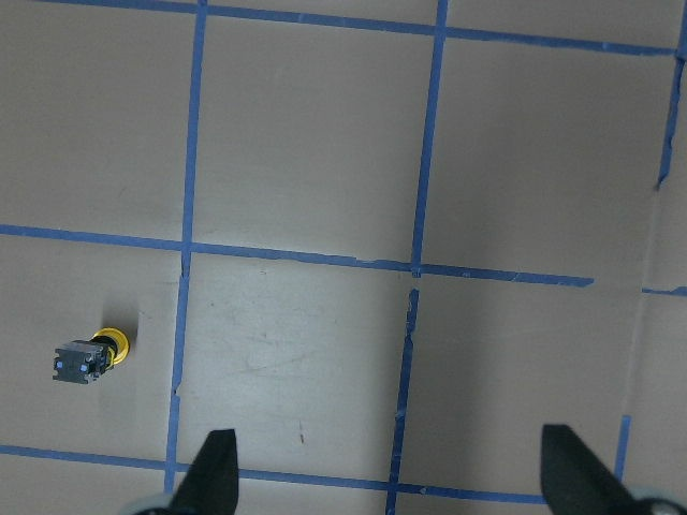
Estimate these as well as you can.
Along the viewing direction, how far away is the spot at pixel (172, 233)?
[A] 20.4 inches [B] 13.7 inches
A
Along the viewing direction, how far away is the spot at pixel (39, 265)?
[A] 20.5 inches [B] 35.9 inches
A
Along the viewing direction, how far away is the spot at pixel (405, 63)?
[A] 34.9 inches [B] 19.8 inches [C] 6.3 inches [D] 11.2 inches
B
